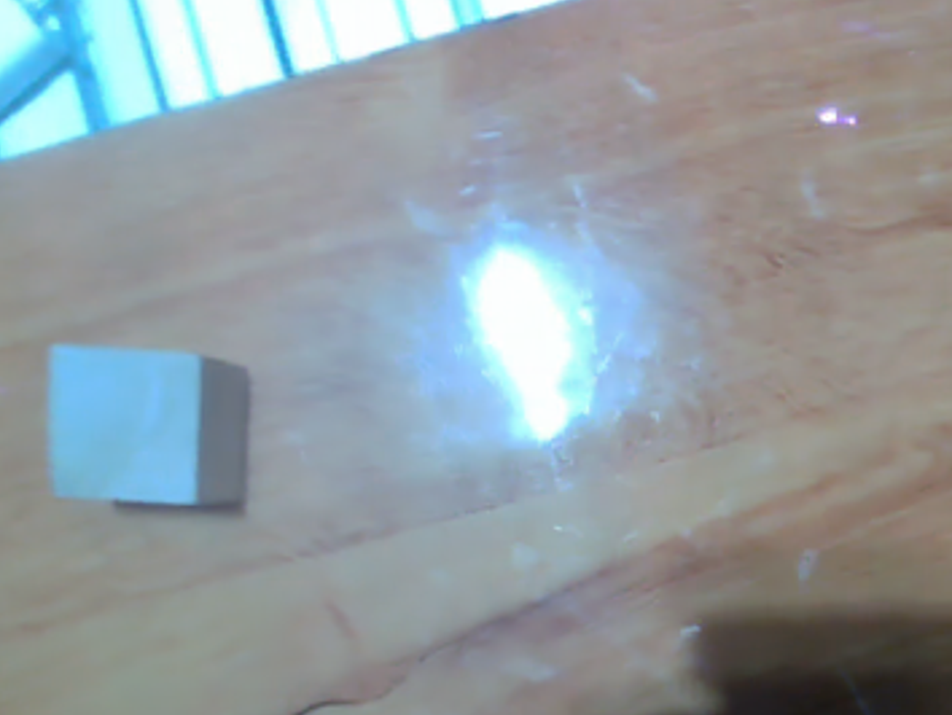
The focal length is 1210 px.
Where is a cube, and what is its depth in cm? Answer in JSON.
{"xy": [146, 407], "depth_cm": 38.7}
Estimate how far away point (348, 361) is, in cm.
43.8
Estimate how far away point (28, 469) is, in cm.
44.0
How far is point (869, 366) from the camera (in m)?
0.436
